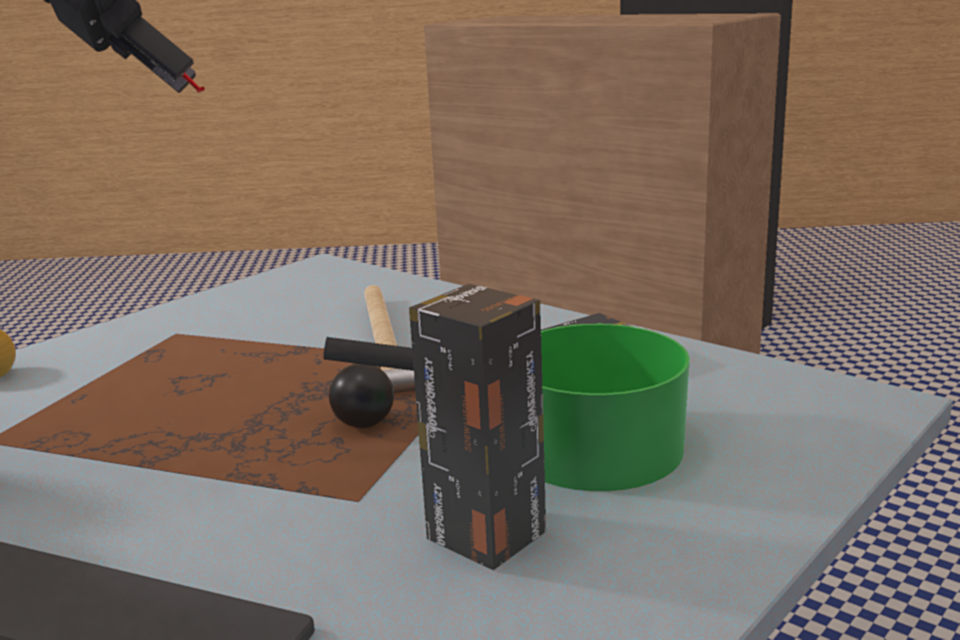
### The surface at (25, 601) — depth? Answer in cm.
70.3 cm

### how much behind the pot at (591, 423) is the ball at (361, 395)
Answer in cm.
12.3 cm

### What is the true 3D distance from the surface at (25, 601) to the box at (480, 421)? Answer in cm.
36.4 cm

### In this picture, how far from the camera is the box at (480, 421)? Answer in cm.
69.0 cm

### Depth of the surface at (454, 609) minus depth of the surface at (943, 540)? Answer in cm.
-137.9 cm

